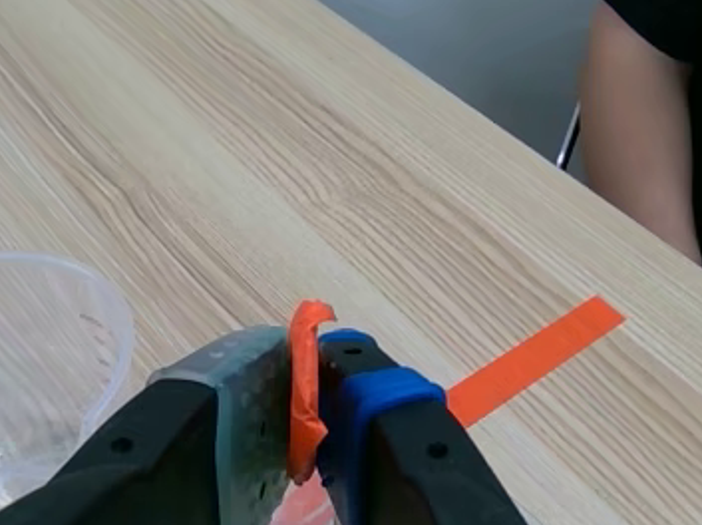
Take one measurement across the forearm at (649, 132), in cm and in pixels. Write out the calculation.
Physical size ≈ 8.3 cm
Edge pixels: (580, 137), (689, 130)
Size in pixels = √((689 - 580)² + (137 - 130)²) = 109 px
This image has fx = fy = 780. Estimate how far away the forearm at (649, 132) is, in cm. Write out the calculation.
Distance from the camera = focal length · physical size / size in pixels = 780 · 8.3 / 109 = 59.4 cm
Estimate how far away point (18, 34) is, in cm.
51.2
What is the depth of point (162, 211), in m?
0.41
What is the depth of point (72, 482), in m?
0.08
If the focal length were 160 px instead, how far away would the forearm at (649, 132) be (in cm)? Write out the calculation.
Distance from the camera = focal length · physical size / size in pixels = 160 · 8.3 / 109 = 12.2 cm
